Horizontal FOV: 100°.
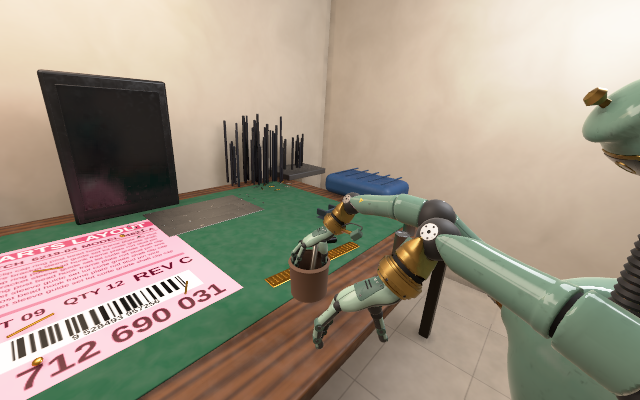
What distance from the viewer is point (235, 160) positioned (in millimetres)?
1965

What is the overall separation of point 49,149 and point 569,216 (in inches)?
115.35

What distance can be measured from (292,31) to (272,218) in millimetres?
1677

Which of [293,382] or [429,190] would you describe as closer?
[293,382]

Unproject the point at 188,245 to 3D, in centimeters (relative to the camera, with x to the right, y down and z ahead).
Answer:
(-54.8, 19.0, 112.3)

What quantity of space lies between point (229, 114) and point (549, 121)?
6.905 ft

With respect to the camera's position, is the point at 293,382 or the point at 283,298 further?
the point at 283,298

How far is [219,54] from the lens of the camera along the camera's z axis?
5.987ft

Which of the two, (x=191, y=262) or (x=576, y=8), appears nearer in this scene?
(x=191, y=262)

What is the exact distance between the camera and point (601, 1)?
4.650 feet

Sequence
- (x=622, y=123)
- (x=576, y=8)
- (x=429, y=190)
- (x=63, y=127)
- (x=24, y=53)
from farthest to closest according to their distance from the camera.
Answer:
1. (x=429, y=190)
2. (x=576, y=8)
3. (x=24, y=53)
4. (x=63, y=127)
5. (x=622, y=123)

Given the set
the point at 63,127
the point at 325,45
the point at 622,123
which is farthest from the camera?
the point at 325,45

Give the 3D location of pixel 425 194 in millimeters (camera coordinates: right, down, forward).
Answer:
(881, -46, 2250)

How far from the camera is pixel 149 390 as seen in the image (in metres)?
0.561

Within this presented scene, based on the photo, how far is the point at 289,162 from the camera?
8.426 ft

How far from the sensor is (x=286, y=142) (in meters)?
2.285

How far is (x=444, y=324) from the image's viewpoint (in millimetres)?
1771

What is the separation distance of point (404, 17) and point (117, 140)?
6.926 feet

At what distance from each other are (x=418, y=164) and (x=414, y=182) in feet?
0.513

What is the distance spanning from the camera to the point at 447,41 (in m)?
1.915

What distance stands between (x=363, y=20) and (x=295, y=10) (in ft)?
1.891

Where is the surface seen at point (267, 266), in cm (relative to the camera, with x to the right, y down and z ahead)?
(-19.7, 25.0, 101.2)

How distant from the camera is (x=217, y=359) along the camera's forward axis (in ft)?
2.108
